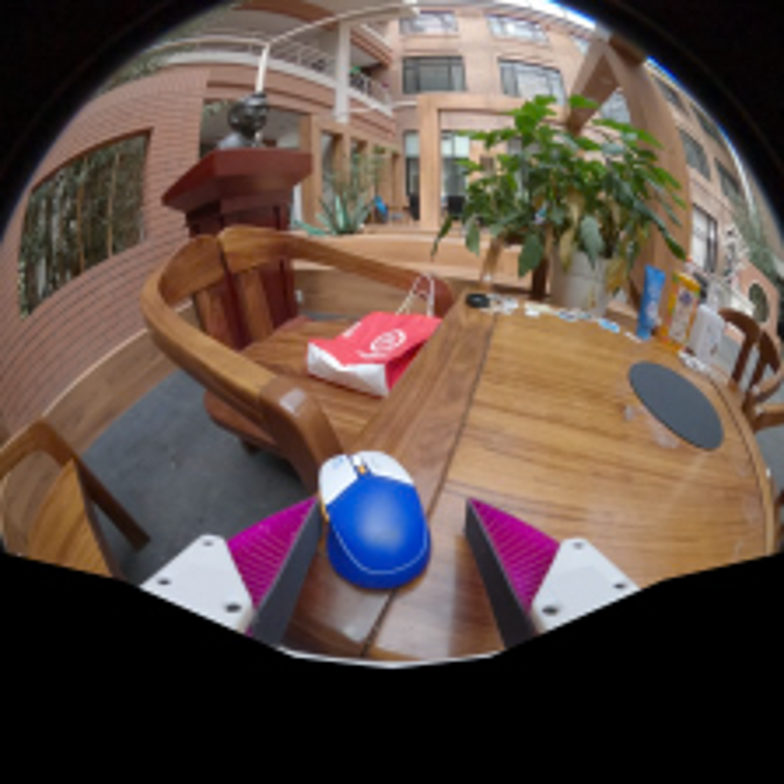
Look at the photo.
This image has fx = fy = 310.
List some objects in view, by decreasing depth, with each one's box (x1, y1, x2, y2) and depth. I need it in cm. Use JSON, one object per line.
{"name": "wooden chair", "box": [140, 228, 416, 490], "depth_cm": 67.3}
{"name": "red paper bag", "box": [308, 312, 441, 396], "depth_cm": 65.8}
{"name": "blue computer mouse", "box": [318, 452, 430, 588], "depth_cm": 15.2}

